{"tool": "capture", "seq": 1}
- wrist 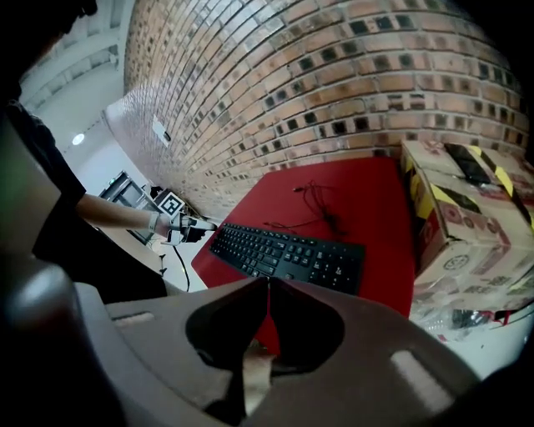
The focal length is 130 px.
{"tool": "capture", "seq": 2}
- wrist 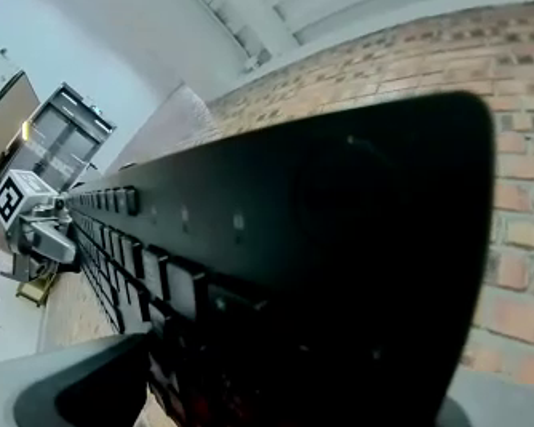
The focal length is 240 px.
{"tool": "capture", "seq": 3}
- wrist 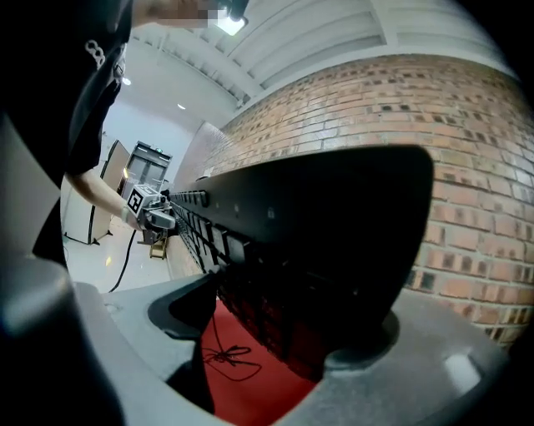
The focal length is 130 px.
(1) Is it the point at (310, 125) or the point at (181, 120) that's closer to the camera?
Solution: The point at (310, 125)
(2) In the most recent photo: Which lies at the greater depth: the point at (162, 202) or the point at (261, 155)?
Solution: The point at (261, 155)
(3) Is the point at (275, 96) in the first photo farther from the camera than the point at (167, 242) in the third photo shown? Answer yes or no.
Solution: No
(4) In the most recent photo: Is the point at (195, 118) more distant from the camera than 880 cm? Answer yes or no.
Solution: No
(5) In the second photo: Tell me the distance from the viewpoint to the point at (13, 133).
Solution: 187.4 cm
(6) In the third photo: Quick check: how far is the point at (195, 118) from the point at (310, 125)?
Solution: 612.8 cm
